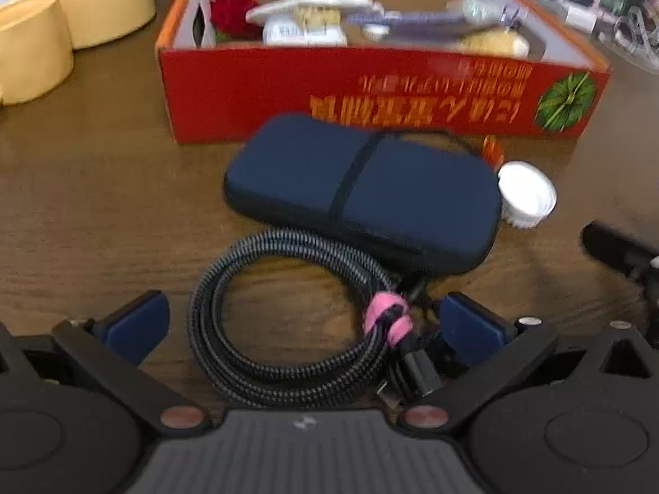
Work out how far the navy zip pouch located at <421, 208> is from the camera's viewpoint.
19.0 centimetres

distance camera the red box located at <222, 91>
24.2 centimetres

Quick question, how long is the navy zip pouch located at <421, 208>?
14.4 centimetres

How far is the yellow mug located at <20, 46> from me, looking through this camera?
27.9 centimetres

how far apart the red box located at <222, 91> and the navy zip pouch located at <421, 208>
13.6 centimetres

